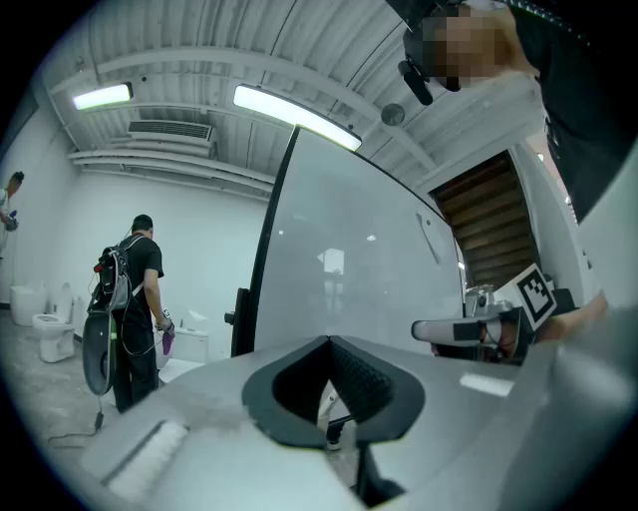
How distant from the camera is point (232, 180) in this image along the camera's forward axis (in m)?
1.837

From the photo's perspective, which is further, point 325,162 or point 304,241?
point 325,162

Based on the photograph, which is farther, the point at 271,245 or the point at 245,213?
the point at 245,213

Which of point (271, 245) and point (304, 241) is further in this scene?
point (304, 241)

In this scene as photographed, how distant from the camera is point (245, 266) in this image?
6.596 ft

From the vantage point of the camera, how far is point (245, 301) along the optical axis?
25.4 centimetres

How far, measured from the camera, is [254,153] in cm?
170.6

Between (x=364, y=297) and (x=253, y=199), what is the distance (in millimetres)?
2481

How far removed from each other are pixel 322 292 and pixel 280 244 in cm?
14.5

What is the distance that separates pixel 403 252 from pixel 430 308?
0.287 meters

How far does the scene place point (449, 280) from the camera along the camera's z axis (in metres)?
0.688

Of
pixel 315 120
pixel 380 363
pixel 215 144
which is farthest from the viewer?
pixel 215 144

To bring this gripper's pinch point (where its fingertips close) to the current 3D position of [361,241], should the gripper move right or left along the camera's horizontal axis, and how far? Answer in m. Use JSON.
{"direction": "right", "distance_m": 0.111}

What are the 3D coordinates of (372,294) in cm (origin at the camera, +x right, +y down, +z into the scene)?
(14.5, 11.2, 40.6)

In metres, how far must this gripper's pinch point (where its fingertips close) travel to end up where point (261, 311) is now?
0.209

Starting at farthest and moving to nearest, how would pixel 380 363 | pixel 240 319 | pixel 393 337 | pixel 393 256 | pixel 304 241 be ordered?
pixel 393 256, pixel 393 337, pixel 304 241, pixel 240 319, pixel 380 363

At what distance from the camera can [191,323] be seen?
1.484m

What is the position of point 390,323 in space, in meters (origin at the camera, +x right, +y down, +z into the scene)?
(0.212, 0.211, 0.414)

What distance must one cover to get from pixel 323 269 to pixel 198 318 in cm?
213.3

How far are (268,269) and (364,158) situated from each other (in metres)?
0.595

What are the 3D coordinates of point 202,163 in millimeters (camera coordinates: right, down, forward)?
(-1552, -1212, 1491)

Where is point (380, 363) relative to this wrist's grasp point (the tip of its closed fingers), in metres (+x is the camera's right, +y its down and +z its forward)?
(0.022, 0.002, -0.046)

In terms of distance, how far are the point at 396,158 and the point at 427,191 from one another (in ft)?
2.193

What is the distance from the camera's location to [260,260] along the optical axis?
290 mm

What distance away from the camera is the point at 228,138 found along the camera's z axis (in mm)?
1446

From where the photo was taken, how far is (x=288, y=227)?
0.338 metres

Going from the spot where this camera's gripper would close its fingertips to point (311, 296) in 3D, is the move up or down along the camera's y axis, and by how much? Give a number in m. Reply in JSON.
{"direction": "down", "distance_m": 0.039}
